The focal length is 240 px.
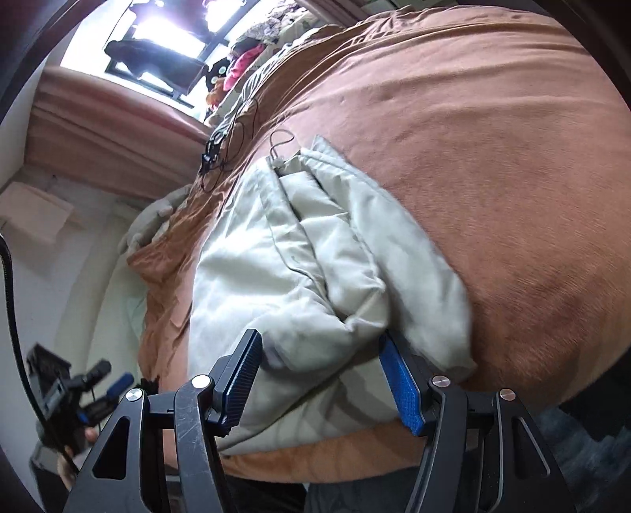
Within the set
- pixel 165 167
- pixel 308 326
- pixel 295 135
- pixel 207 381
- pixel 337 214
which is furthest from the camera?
pixel 165 167

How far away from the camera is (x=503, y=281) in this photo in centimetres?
9.4

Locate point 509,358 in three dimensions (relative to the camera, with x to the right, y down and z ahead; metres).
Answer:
(0.087, 0.039, 0.081)

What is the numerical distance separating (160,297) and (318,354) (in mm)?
1273

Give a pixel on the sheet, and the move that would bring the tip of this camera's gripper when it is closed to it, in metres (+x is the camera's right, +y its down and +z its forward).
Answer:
(493,157), offset (0.109, -0.109, -0.018)

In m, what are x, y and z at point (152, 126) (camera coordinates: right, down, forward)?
(-1.149, -1.008, 1.167)

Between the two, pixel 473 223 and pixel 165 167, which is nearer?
pixel 473 223

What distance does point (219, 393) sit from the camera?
0.233ft

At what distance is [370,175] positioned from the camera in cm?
19.5

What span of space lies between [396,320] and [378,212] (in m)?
0.063

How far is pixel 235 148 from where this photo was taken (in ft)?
2.404

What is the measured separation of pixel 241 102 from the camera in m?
1.048

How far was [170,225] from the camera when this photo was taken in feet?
3.350

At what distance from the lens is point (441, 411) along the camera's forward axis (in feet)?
0.198

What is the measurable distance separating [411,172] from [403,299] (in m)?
0.103

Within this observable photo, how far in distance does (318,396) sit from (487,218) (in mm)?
143

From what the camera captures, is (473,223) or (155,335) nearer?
(473,223)

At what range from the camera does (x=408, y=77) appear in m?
0.195
